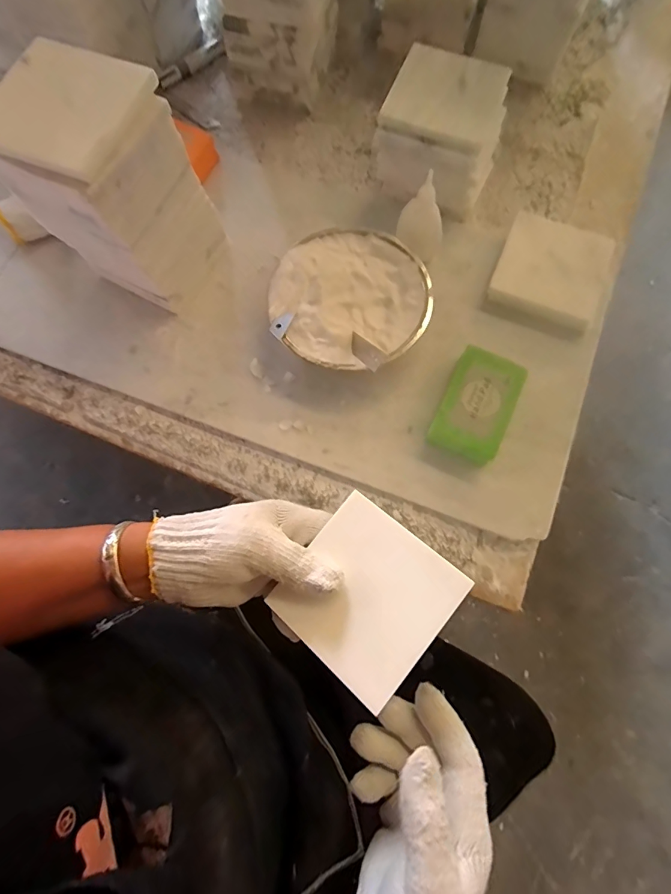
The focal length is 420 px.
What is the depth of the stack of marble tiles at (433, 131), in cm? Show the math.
Edge pixels: (447, 51), (406, 199)
Real size ≈ 15.9 cm
Size in the image = √((447 − 406)² + (199 − 51)²) = 154 px
Depth = focal length × real size / size in the image = 420 × 15.9 / 154 = 43.4 cm
